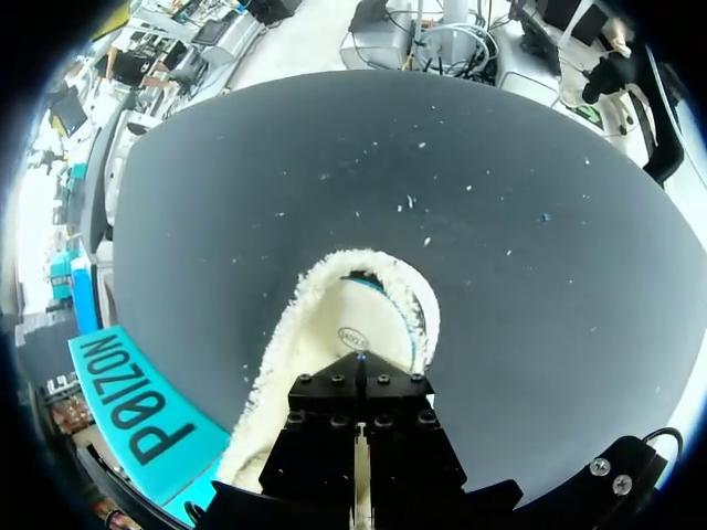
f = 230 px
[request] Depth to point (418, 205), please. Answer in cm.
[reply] 13 cm
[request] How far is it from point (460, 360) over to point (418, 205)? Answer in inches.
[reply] 4 in
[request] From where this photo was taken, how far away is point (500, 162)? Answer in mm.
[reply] 110 mm
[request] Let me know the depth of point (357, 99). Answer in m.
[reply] 0.13 m
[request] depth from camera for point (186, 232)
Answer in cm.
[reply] 18 cm
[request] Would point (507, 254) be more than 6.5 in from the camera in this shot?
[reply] no
